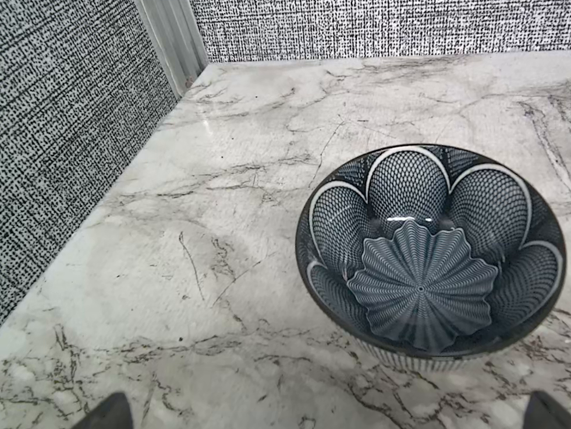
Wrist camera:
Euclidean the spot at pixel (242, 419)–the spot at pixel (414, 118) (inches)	9.3
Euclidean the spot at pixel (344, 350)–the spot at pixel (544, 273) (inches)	3.8
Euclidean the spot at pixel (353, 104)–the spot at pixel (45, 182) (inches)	10.7
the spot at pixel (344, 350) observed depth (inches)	7.9
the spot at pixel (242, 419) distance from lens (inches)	7.5
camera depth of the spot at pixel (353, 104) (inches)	13.3
